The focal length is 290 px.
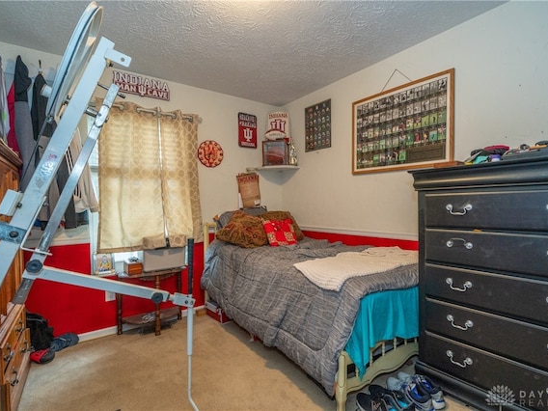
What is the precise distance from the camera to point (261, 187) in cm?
374

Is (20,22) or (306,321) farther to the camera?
(20,22)

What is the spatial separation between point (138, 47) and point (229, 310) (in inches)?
90.9

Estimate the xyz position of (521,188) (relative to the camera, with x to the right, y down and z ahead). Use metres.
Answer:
(1.21, -0.08, 1.37)

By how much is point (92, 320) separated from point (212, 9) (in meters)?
2.73

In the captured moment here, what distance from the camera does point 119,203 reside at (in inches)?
109

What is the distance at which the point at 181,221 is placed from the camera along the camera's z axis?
119 inches

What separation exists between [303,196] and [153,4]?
234 cm

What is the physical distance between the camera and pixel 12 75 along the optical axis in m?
2.36

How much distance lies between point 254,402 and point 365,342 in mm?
757

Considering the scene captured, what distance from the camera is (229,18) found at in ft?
6.56

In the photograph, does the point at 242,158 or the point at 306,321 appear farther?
the point at 242,158

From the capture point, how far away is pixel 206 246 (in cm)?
313

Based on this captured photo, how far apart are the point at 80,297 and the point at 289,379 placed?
197 centimetres

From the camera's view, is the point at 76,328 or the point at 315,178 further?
the point at 315,178

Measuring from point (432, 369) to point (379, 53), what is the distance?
243cm

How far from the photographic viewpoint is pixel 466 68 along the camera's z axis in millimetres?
2059

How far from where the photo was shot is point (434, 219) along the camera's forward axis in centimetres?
171

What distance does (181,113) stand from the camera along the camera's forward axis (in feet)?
10.2

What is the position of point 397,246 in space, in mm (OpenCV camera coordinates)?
(1086, 358, 2489)

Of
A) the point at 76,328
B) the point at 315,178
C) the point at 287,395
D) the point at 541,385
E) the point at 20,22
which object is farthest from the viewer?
the point at 315,178

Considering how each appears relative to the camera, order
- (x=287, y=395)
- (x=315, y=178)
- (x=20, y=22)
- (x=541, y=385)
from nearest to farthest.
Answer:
1. (x=541, y=385)
2. (x=287, y=395)
3. (x=20, y=22)
4. (x=315, y=178)

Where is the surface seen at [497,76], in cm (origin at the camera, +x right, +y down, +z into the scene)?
(152, -88, 191)
